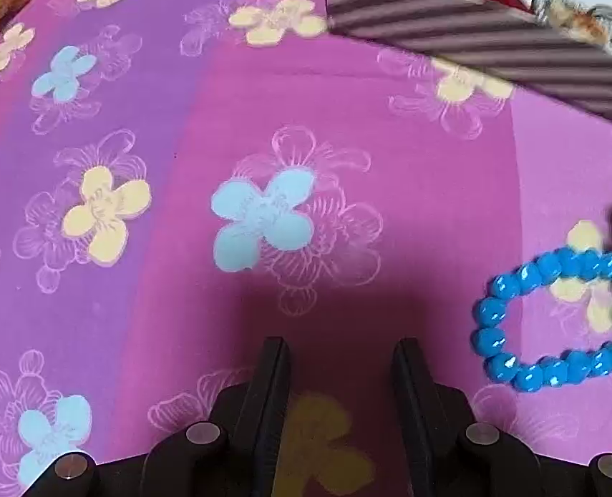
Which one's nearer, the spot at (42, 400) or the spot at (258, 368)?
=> The spot at (258, 368).
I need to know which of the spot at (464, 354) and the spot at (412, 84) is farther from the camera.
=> The spot at (412, 84).
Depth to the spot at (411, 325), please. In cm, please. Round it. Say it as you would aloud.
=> Thirteen centimetres.
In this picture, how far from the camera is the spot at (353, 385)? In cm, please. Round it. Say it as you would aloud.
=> Thirteen centimetres.
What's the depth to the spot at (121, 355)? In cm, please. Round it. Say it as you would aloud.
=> Fourteen centimetres.
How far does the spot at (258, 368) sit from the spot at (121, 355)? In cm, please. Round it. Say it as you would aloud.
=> Six centimetres.
